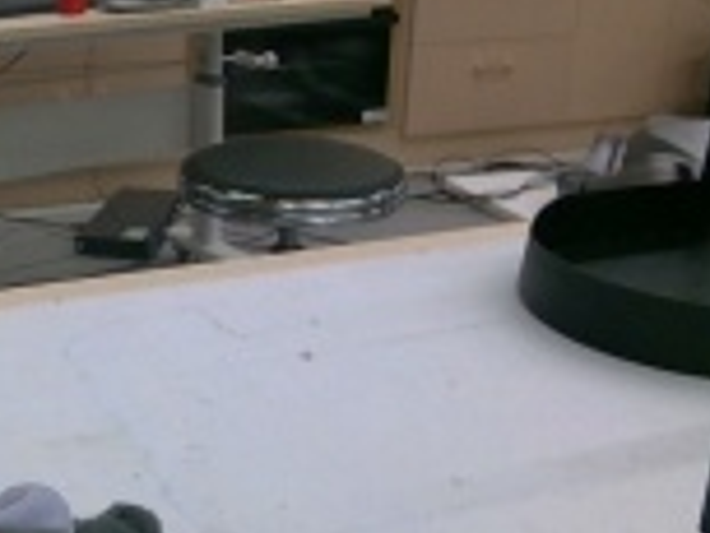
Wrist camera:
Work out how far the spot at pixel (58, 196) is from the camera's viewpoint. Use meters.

2.667 meters

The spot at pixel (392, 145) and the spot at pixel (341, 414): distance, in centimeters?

277.6 centimeters

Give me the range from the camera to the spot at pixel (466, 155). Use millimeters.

3239 millimeters

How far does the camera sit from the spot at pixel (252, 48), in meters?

2.849 meters

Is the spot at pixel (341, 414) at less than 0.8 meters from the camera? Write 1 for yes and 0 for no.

1

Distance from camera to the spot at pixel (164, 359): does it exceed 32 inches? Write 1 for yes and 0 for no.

0

